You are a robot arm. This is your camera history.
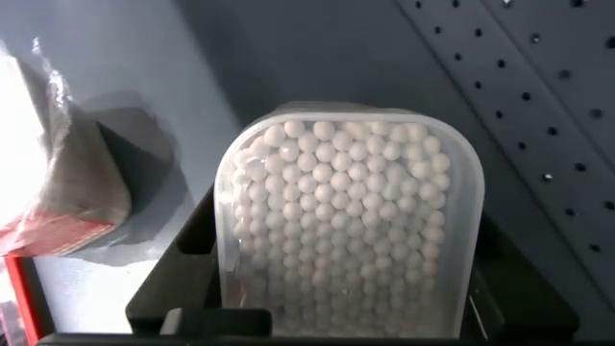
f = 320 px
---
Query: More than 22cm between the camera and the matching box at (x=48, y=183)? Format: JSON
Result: {"answer": false}
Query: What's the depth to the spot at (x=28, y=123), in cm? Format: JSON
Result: {"answer_cm": 12.0}
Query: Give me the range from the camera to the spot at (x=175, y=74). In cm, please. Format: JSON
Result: {"answer_cm": 21.8}
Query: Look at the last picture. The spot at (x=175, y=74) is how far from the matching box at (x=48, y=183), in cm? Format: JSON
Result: {"answer_cm": 12.5}
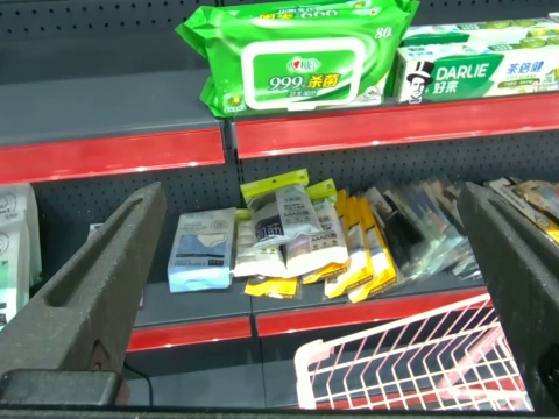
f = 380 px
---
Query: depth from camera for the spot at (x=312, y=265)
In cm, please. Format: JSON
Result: {"answer_cm": 74.8}
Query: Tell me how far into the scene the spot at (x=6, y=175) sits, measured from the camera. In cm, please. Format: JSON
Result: {"answer_cm": 39.6}
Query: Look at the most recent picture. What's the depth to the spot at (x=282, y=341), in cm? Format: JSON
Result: {"answer_cm": 101.3}
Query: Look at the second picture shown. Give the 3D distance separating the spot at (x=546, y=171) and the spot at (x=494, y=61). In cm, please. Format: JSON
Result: {"answer_cm": 73.3}
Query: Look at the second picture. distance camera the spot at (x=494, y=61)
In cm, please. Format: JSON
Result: {"answer_cm": 41.1}
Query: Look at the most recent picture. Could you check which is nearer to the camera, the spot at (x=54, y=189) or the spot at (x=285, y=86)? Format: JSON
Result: {"answer": "spot at (x=285, y=86)"}
